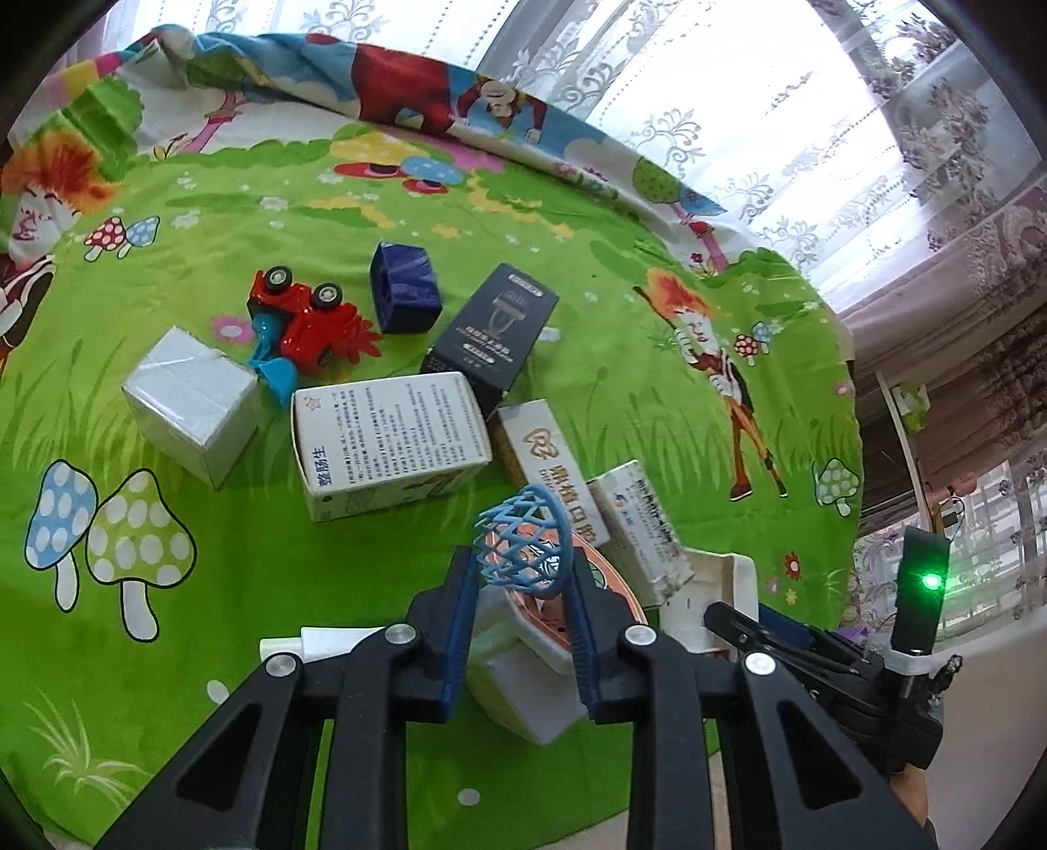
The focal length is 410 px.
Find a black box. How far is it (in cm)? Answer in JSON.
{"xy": [489, 340], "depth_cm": 17.3}
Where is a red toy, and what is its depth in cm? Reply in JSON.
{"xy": [318, 325], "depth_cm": 15.0}
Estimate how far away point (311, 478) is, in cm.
11.5
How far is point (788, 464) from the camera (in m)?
0.36
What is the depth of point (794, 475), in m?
0.36
